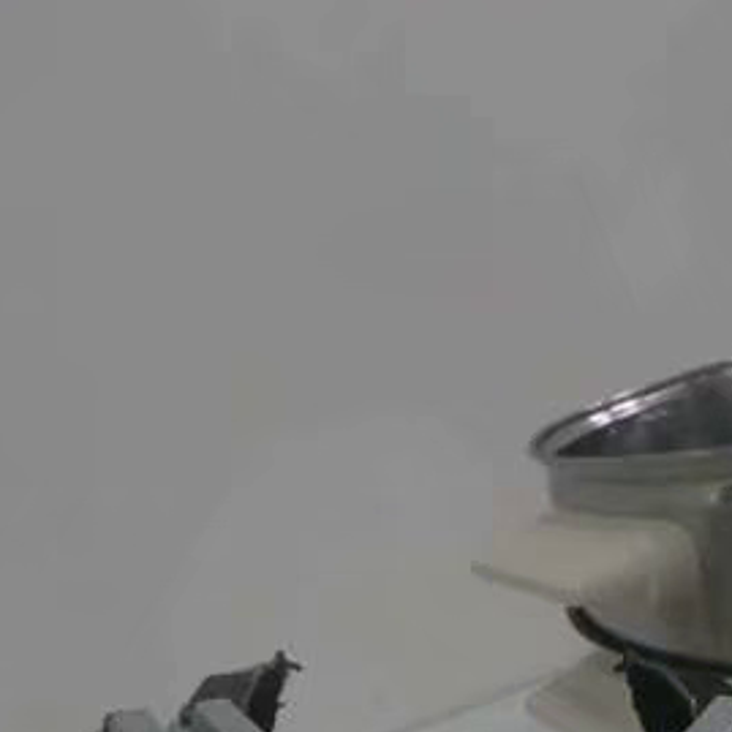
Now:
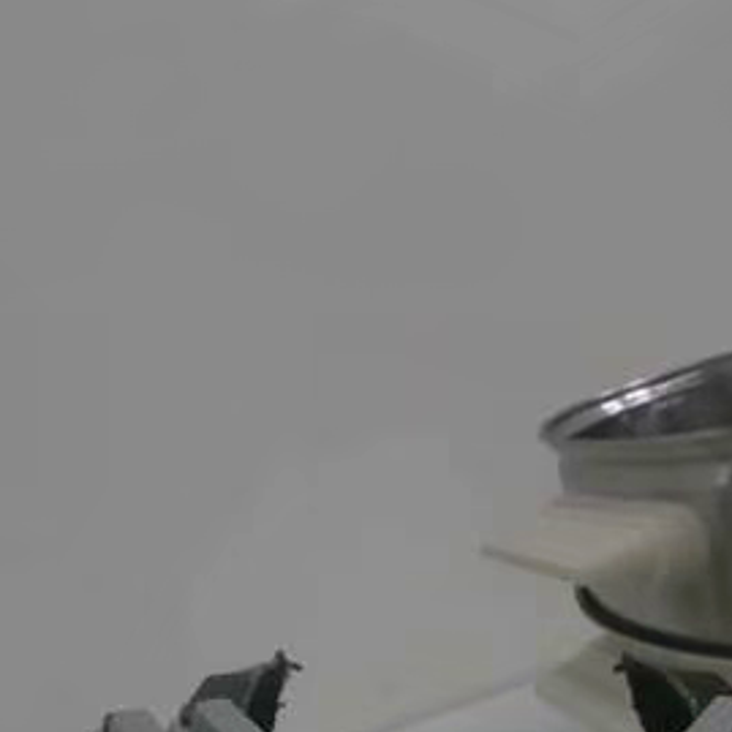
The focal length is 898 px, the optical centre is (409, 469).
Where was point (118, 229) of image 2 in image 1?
[104, 242]
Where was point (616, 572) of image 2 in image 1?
[607, 591]
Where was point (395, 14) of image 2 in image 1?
[381, 25]
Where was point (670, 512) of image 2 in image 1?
[661, 531]
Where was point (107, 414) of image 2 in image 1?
[94, 428]
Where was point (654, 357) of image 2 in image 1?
[642, 366]
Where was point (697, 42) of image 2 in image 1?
[682, 51]
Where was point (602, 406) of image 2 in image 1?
[590, 419]
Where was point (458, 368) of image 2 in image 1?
[446, 378]
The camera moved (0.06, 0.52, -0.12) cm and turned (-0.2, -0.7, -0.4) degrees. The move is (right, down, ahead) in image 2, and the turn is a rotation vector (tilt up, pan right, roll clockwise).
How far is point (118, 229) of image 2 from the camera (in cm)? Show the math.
In image 1: (104, 242)
Lens distortion: small
With the camera's turn undone = (104, 242) rotated by (0.2, 0.7, 0.4) degrees = (118, 238)
Disparity in y = 238 - 229 = 9 px, too small to triangulate
Depth by eye: about 57.6 cm
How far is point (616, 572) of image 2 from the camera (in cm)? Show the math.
In image 1: (607, 591)
Lens distortion: small
With the camera's turn undone = (607, 591) rotated by (0.2, 0.7, 0.4) degrees = (618, 590)
Disparity in y = 590 - 572 = 18 px
Pixels from centre = 590 - 469 = 121 px
Depth = (focal length * move down - pixels from centre * move ahead) / disparity = (898 * 0.52 - 121 * (-0.12)) / 18 = (466.96 - (-14.52)) / 18 = 481.48 / 18 = 26.7 cm
